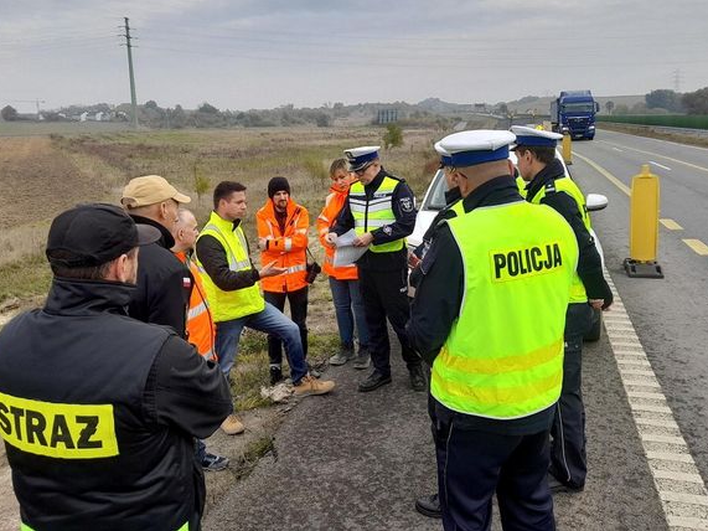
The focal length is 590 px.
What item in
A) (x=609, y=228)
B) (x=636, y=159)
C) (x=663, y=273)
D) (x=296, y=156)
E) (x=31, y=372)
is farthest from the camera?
(x=296, y=156)

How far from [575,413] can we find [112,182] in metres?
31.4

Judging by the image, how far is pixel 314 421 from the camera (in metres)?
4.36

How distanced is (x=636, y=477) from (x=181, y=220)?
3.02 metres

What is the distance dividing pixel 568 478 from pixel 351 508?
1.23 meters

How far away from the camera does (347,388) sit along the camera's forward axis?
4959 mm

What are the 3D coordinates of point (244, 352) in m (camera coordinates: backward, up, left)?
(-6.12, -0.90, 1.13)

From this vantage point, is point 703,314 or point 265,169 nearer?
point 703,314

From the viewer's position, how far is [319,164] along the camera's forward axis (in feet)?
94.1

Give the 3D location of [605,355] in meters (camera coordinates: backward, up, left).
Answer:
(-5.24, -0.80, -2.25)

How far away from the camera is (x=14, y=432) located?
175 cm

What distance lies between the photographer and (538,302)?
7.52ft

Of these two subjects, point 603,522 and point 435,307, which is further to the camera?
point 603,522

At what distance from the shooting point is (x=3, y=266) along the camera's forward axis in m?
12.8

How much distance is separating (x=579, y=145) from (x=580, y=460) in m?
33.9

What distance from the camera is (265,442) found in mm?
4034

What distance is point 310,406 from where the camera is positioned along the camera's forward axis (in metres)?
4.63

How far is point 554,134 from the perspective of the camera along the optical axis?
3.56 metres

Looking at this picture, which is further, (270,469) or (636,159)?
(636,159)

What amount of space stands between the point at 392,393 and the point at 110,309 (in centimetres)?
331

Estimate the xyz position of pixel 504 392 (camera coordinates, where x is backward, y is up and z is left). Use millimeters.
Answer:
(-2261, -489, -578)

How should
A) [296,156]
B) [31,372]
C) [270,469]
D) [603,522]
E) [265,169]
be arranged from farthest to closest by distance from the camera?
1. [296,156]
2. [265,169]
3. [270,469]
4. [603,522]
5. [31,372]

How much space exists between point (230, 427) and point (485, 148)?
2903 millimetres
